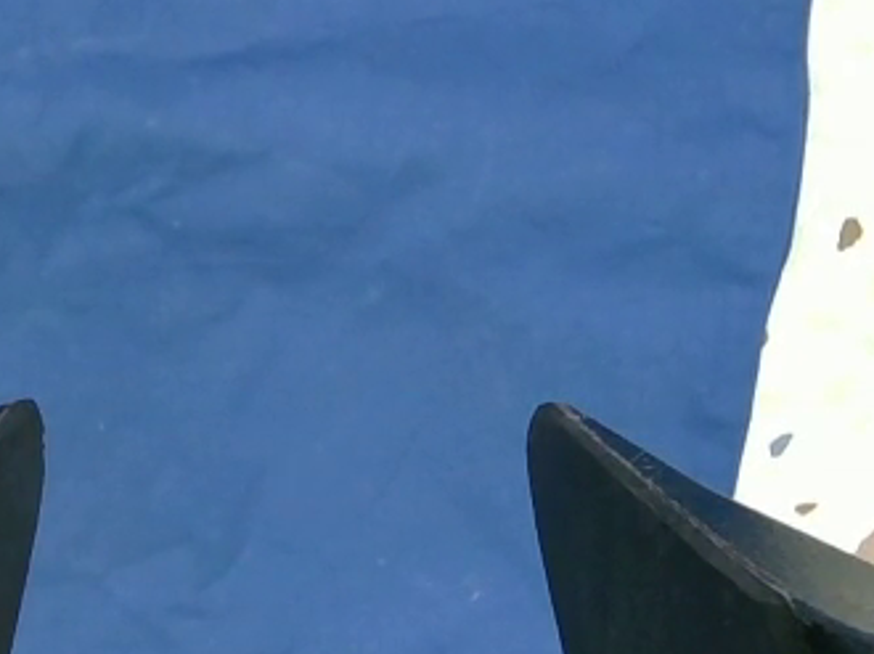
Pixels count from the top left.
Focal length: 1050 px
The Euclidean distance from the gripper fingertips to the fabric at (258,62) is 19.9 cm.
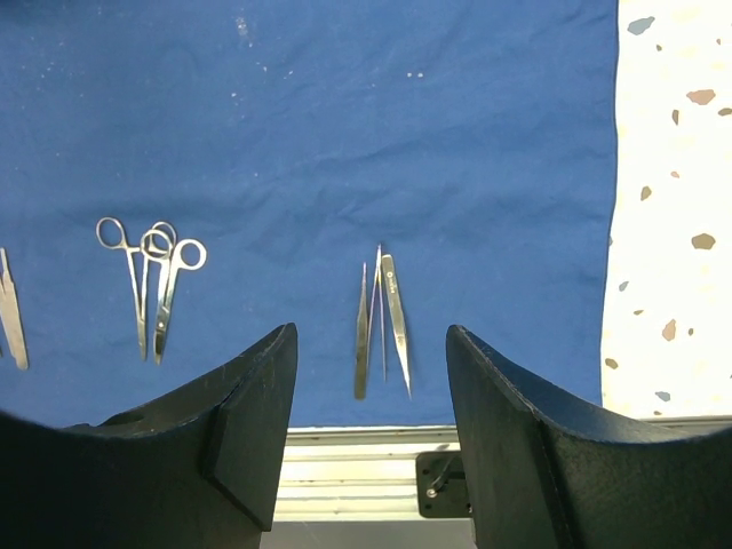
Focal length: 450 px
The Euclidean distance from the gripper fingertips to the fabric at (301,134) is 26.4 cm.
